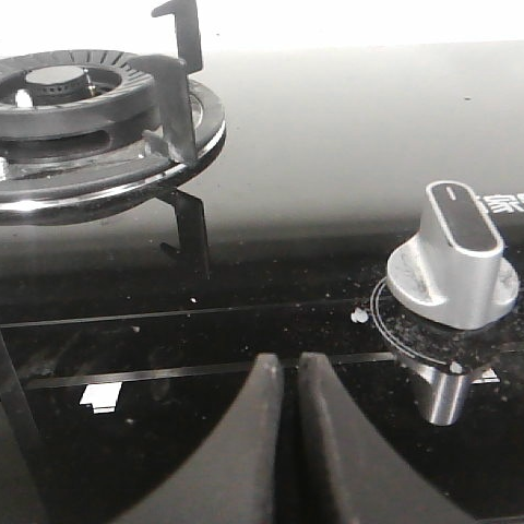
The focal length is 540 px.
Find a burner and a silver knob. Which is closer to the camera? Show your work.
Burner: at (80, 130), depth: about 27.2 cm
Silver knob: at (451, 273), depth: about 16.5 cm
Compare the depths: 16.5 < 27.2
Closer to the camera: silver knob
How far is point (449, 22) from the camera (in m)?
0.557
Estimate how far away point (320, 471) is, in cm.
7.3
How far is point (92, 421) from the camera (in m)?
0.157
